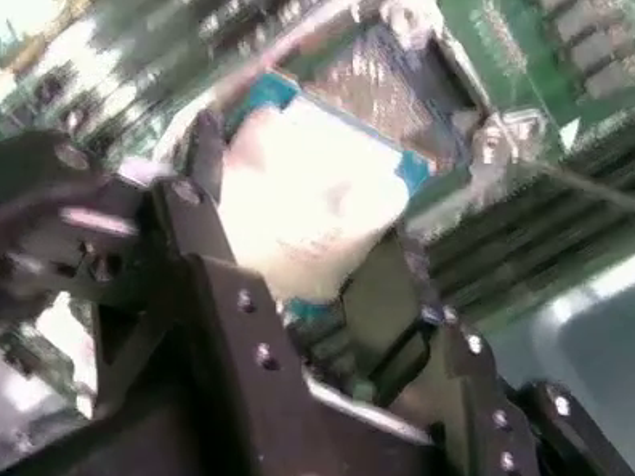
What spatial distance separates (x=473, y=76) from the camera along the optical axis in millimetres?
181

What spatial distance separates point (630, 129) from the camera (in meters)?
0.197

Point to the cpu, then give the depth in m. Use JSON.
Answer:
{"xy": [315, 197], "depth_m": 0.145}

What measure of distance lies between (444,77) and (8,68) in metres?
0.117

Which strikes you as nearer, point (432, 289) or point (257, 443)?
point (257, 443)

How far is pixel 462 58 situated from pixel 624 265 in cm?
9.6

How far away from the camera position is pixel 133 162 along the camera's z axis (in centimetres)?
12.2

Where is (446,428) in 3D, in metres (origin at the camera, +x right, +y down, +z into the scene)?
(0.019, 0.028, 0.095)

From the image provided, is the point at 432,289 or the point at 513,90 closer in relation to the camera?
the point at 432,289

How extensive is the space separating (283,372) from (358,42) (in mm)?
119

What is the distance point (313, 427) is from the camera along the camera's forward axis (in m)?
0.072

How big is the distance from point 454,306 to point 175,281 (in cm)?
15.2

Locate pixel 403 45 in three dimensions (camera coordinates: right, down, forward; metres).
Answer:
(0.023, -0.052, 0.176)

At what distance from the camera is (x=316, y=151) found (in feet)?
0.461

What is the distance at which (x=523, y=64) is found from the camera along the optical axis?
18.4 centimetres

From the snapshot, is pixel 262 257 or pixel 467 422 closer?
pixel 467 422

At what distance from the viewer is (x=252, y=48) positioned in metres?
0.173

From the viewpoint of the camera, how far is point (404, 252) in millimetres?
143
